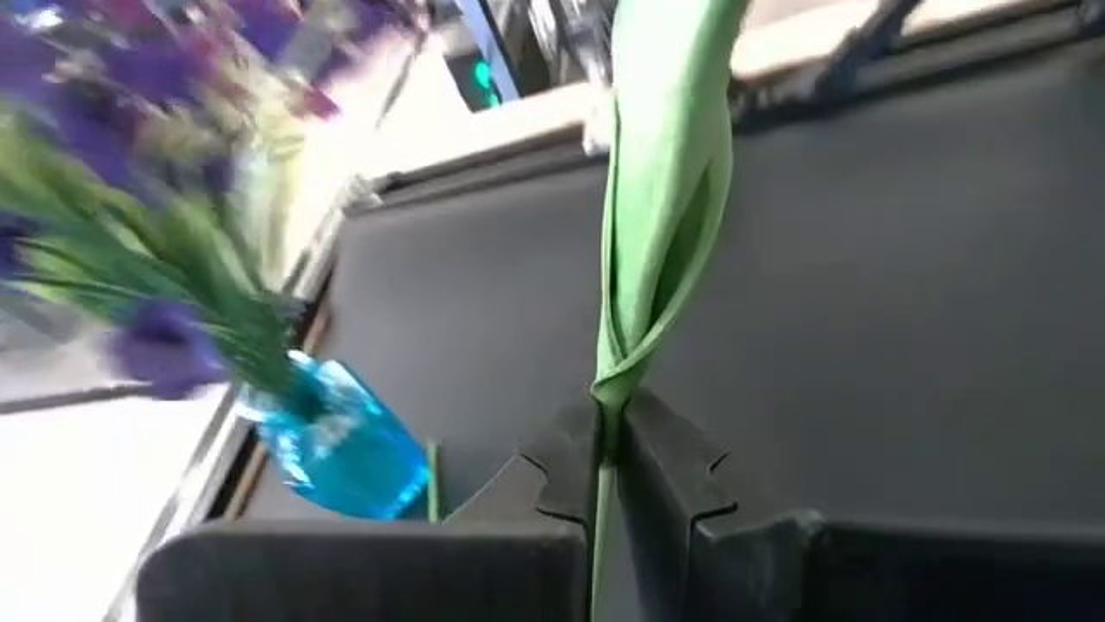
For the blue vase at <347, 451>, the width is 7 centimetres.
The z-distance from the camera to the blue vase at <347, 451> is 32 centimetres.
